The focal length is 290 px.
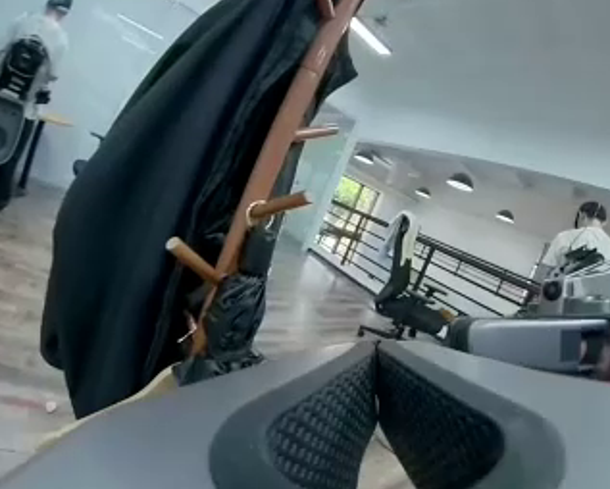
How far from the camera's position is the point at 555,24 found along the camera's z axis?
1.74 metres

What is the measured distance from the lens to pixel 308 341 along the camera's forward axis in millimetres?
2214

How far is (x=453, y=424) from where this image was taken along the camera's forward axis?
0.212 ft

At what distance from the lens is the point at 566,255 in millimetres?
1123

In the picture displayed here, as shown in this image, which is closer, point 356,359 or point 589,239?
point 356,359

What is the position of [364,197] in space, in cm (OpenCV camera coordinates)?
(101.4, -80.6, 487.0)

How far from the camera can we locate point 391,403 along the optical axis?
9.7 cm

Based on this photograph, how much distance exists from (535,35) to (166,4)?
437.0 cm

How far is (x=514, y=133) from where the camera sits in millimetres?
2757

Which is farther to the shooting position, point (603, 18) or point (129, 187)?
point (603, 18)

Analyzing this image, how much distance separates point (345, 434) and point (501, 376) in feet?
0.17

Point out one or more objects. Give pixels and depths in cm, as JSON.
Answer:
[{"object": "umbrella", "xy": [229, 316], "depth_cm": 34.0}]

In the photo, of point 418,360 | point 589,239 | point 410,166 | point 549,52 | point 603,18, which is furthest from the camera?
point 410,166

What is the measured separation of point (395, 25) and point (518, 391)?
174.90 inches

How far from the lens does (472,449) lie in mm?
57

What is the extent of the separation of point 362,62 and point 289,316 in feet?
12.90

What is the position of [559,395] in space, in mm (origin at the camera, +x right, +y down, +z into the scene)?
(55, 37, 48)

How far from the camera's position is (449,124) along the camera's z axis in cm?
344.9
